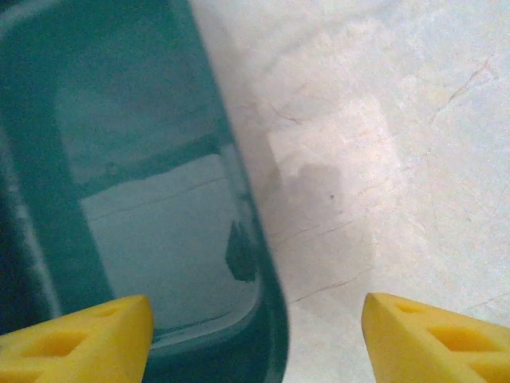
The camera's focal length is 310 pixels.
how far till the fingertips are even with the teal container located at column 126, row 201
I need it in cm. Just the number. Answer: 8.8
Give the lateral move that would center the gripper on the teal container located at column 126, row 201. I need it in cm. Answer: 7.2 to the left
